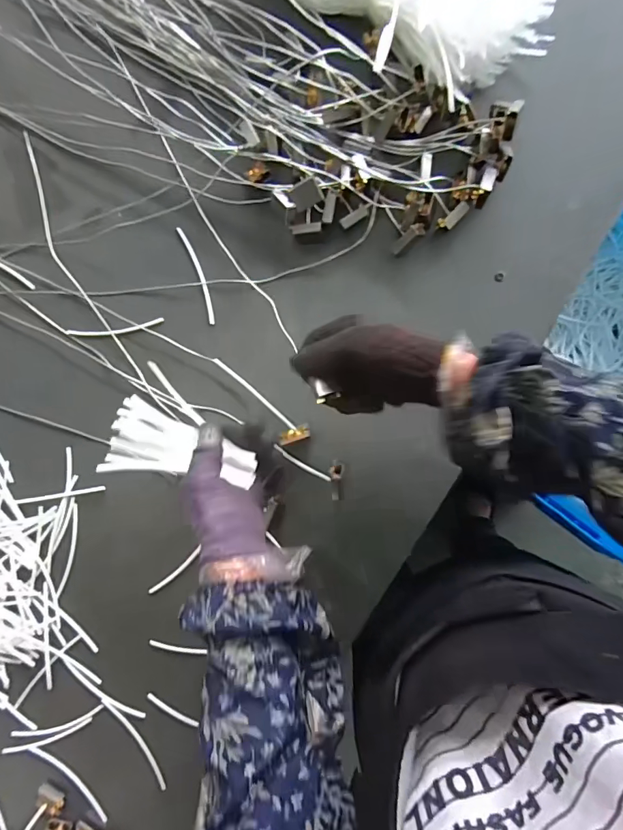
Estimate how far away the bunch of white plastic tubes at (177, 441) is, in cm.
40.8
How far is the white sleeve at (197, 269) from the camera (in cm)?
53.5
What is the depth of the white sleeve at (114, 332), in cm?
54.9
